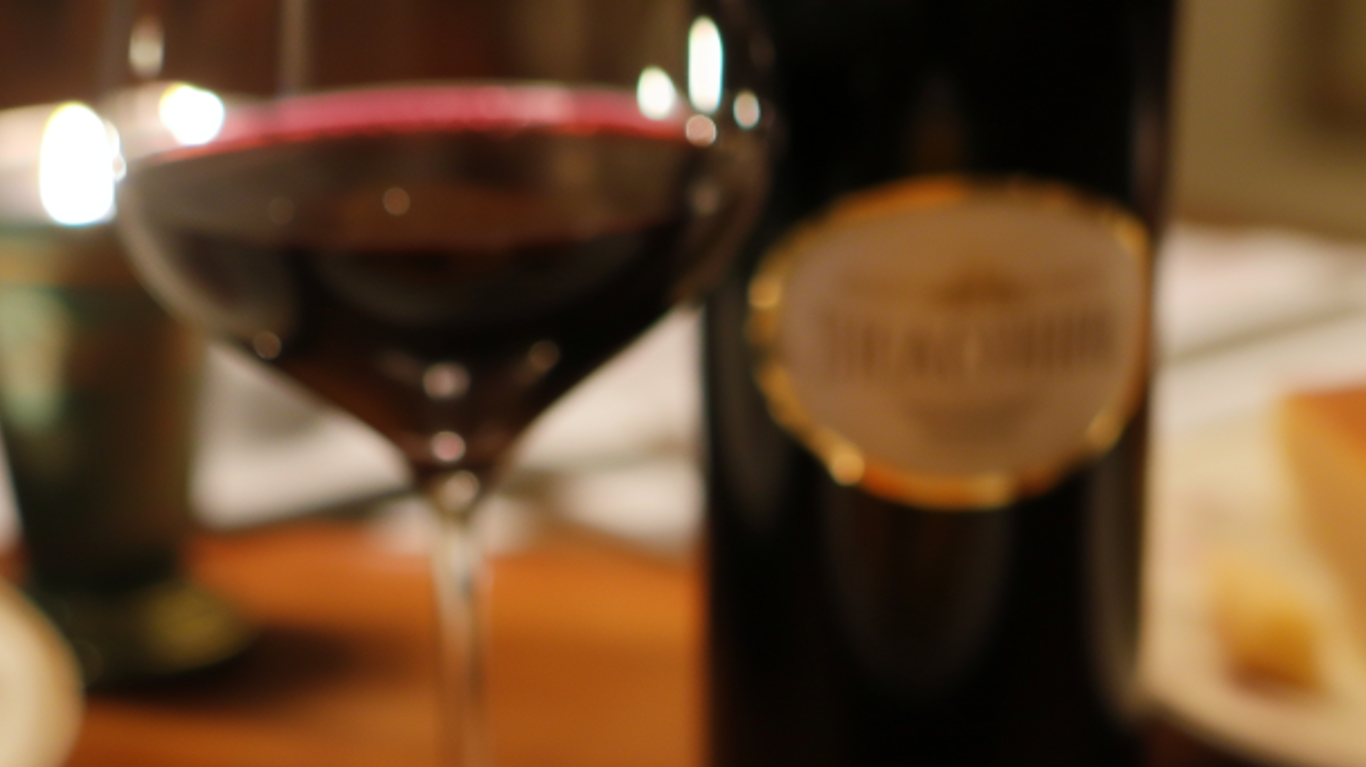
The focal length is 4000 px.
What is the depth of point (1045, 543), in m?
0.58
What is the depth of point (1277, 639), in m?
0.65
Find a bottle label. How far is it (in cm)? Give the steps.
Location: (957, 336)
Endpoints: (755, 358), (1146, 316)
Apparent size = sqrt((1146 - 755)^2 + (358 - 316)^2) = 393 px
Physical size: about 5.5 cm
Depth = focal length * physical size / apparent size = 4000 * 5.5 / 393 = 56.0 cm
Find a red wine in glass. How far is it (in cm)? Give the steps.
Location: (442, 244)
Endpoints: (138, 262), (737, 228)
Apparent size = sqrt((737 - 138)^2 + (262 - 228)^2) = 600 px
Physical size: about 8.1 cm
Depth = focal length * physical size / apparent size = 4000 * 8.1 / 600 = 54.0 cm
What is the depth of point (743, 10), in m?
0.55
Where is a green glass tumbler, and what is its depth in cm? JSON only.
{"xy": [77, 394], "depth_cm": 68.8}
